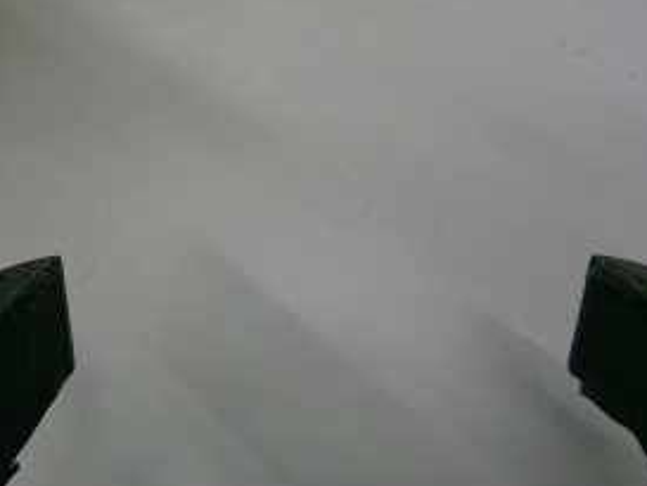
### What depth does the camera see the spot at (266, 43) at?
6.5 inches

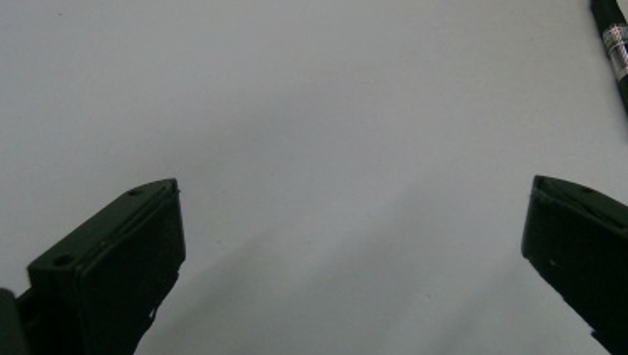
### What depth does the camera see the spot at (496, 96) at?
6.9 inches

